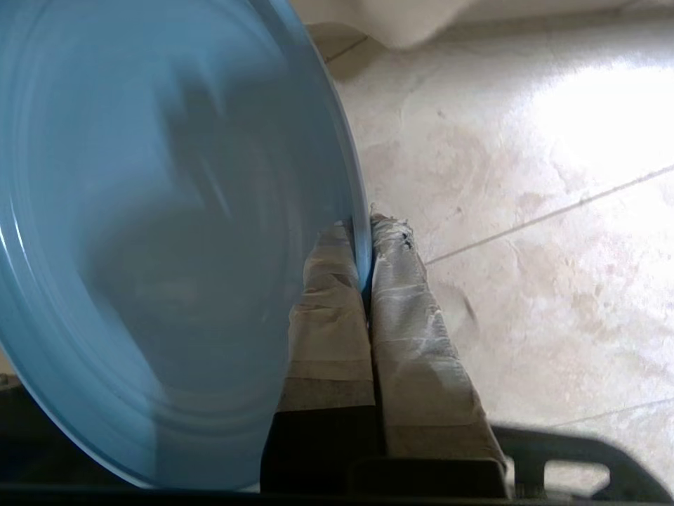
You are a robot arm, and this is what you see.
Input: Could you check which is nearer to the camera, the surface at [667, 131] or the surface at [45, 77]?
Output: the surface at [45, 77]
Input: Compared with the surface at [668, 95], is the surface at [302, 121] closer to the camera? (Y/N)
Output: Y
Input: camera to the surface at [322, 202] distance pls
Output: 14.0 centimetres
